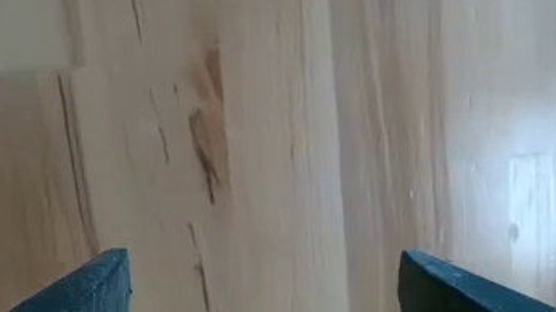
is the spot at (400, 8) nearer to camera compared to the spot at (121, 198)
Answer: No.
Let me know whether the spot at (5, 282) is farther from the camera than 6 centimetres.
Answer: Yes.
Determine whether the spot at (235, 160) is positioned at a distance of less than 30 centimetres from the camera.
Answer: Yes.
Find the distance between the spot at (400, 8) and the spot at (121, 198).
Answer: 12.9 centimetres.
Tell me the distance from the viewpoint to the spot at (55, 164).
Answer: 14.8 centimetres.
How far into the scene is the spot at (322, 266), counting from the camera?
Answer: 19.3 centimetres.
